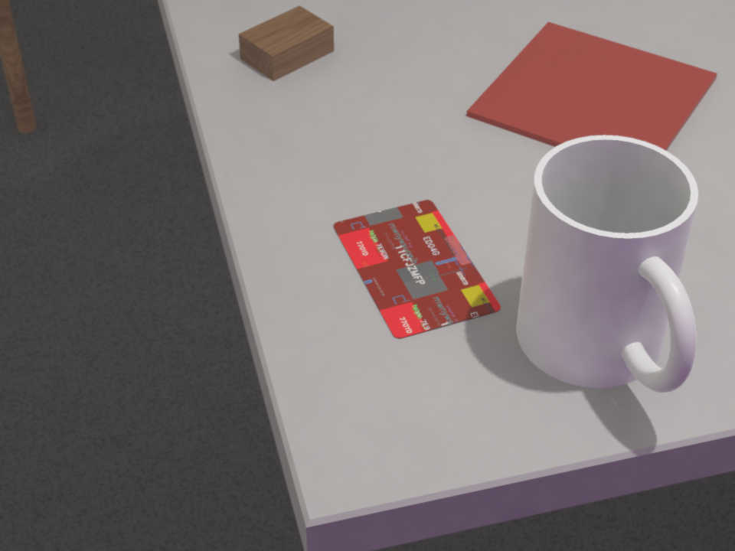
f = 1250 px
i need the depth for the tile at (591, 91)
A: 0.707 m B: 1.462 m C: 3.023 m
A: 0.707 m
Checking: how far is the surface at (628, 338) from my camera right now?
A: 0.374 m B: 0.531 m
B: 0.531 m
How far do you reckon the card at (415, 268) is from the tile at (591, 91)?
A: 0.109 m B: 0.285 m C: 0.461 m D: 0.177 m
D: 0.177 m
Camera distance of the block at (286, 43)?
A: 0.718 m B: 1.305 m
A: 0.718 m
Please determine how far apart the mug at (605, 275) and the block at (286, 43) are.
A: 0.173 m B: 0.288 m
B: 0.288 m
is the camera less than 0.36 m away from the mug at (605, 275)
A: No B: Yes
A: No
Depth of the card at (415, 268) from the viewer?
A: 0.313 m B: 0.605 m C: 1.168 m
B: 0.605 m
